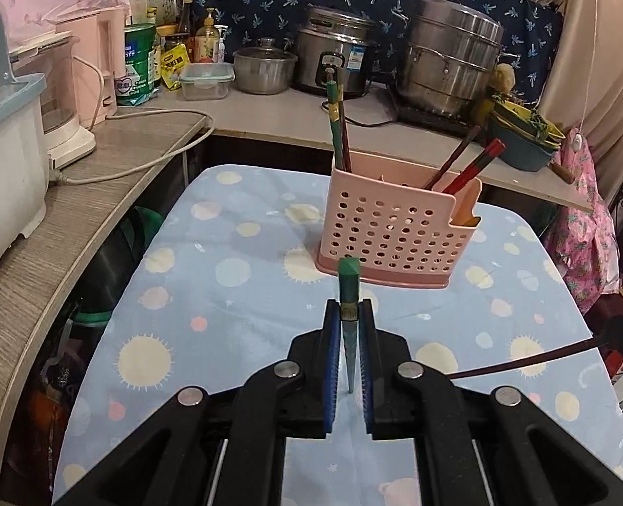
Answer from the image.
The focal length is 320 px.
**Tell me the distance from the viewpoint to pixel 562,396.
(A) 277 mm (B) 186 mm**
(A) 277 mm

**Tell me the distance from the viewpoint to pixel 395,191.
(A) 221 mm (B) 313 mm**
(B) 313 mm

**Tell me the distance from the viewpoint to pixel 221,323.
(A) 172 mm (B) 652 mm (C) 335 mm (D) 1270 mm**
(C) 335 mm

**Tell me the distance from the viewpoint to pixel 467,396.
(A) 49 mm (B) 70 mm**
(B) 70 mm

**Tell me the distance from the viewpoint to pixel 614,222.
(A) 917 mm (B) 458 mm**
(A) 917 mm

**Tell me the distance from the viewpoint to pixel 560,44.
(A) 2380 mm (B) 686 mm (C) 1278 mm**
(B) 686 mm

